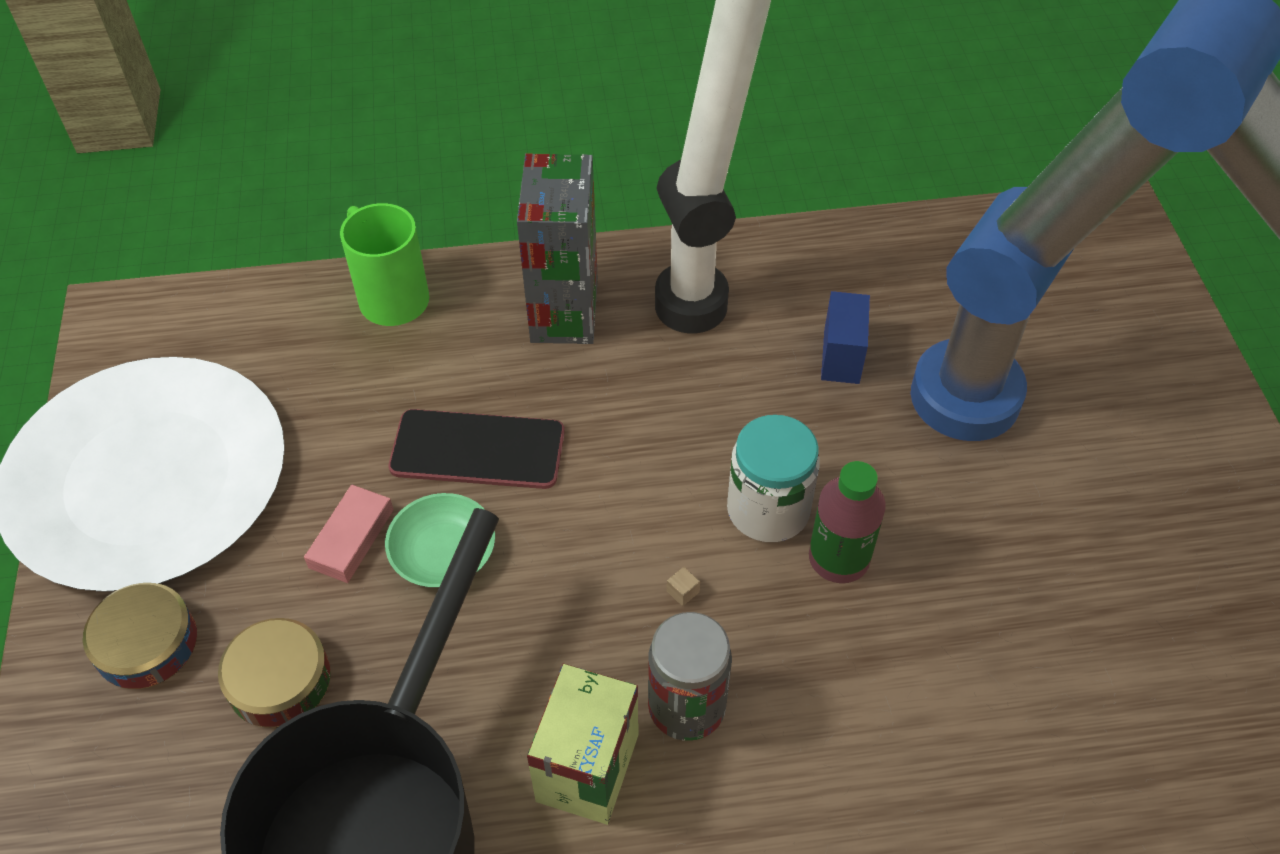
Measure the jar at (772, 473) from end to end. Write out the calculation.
Physical size ≈ 11.5 cm
Edge pixels: (760, 540), (784, 416)
Size in the image = √((784 − 760)² + (540 − 416)²) = 126 px
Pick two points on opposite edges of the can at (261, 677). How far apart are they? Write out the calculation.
Physical size ≈ 8.3 cm
Edge pixels: (225, 696), (322, 646)
Size in the image = √((322 − 225)² + (696 − 646)²) = 109 px
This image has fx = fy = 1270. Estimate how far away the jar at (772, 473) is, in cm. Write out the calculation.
Distance = focal length × physical size / size in the image = 1270 × 11.5 / 126 = 115.9 cm
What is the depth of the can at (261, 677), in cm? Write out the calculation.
Distance = focal length × physical size / size in the image = 1270 × 8.3 / 109 = 96.7 cm
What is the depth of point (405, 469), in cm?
117.4
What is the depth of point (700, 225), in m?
1.163
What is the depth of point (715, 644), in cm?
95.6
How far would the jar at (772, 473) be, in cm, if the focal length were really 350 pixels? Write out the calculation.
Distance = focal length × physical size / size in the image = 350 × 11.5 / 126 = 31.9 cm
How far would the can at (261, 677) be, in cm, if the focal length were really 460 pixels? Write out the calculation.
Distance = focal length × physical size / size in the image = 460 × 8.3 / 109 = 35.0 cm
